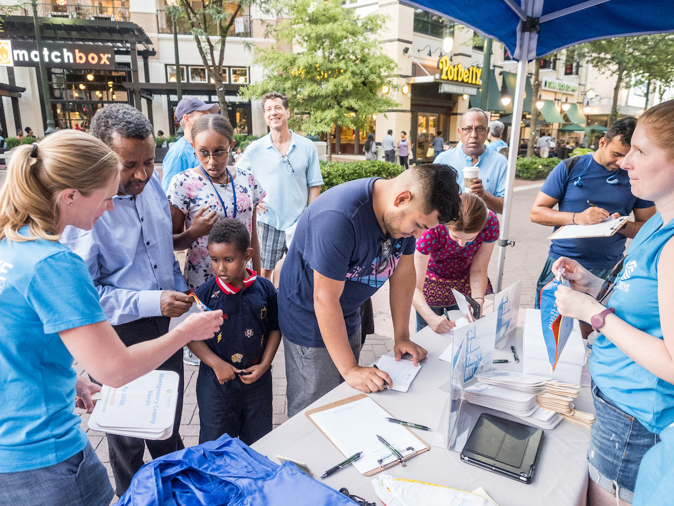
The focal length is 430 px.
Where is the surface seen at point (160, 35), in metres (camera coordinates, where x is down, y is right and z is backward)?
(-10.39, -8.45, -20.73)

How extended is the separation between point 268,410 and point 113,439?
2.34 feet

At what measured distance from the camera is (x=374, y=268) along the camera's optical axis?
6.11 feet

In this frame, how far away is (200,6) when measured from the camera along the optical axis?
70.0 feet

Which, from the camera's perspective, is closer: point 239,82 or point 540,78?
point 239,82

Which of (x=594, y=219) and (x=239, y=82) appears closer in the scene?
(x=594, y=219)

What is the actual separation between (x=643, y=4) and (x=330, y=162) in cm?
646

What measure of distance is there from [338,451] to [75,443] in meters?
0.80

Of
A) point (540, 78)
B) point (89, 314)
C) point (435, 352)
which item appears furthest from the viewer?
point (540, 78)

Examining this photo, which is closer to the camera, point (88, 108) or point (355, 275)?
point (355, 275)

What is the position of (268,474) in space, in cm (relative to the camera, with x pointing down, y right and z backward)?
(60, -18, -117)

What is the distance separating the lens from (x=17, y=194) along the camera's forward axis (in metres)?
1.15

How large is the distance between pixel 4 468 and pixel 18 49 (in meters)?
16.8

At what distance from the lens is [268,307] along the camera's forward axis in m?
2.16

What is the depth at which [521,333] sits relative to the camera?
8.09 ft

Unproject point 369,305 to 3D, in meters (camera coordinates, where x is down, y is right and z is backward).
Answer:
(0.32, 0.20, -2.68)

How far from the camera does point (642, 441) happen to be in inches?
50.1

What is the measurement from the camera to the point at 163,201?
218 centimetres

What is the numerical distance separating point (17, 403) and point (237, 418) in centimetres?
113

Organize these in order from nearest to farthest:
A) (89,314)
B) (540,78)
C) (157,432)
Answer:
(89,314) → (157,432) → (540,78)

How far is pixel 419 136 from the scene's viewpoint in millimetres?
20625

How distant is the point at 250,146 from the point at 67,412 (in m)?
3.47

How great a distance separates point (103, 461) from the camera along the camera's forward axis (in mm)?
2527
